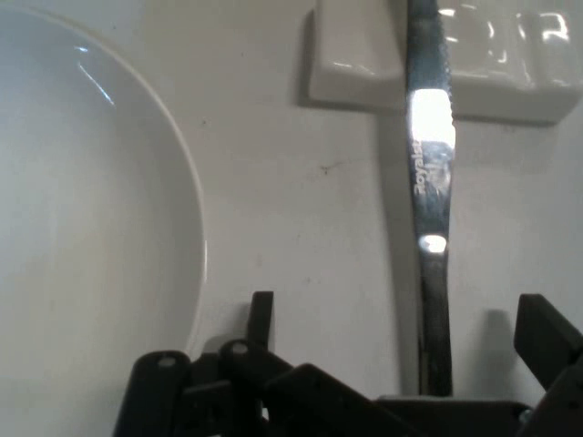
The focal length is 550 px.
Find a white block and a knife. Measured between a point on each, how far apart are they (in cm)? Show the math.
White block: pixel (492, 68), depth ≈ 20.6 cm
Knife: pixel (431, 182), depth ≈ 19.5 cm
Gap in the image plane ≈ 5.0 cm
Depth gap = 20.6 - 19.5 = 1.1 cm
Total distance = √(gap in the image plane² + depth gap²) = √(5.0² + 1.1²) = 5.1 cm
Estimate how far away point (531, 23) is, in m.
0.22
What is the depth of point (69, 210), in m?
0.19
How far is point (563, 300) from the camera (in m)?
0.20
